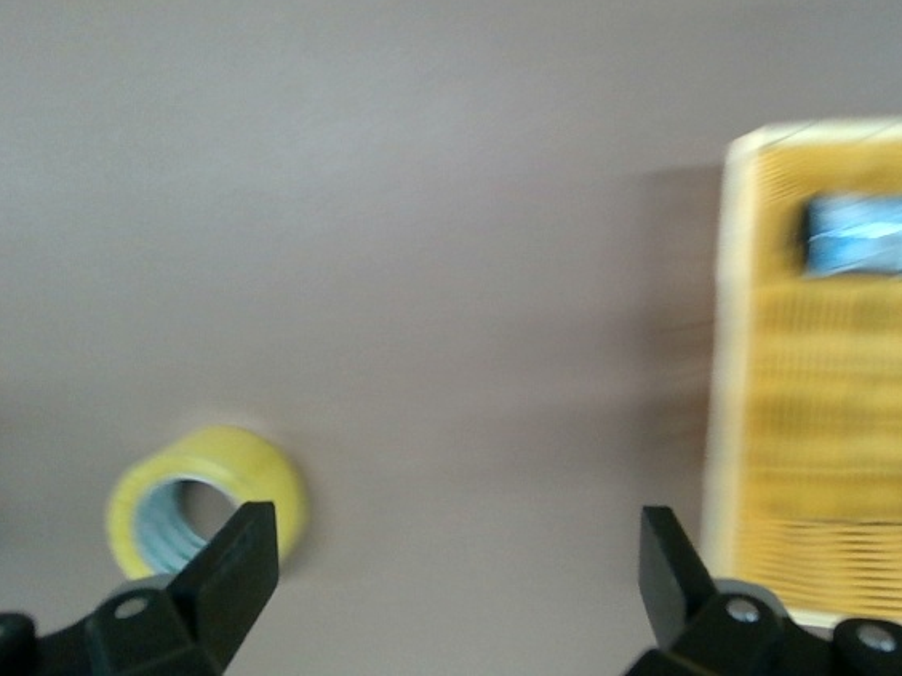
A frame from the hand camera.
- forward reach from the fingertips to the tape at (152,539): 22.5 centimeters
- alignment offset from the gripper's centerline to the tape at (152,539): 21.8 centimeters left, then 12.7 centimeters down
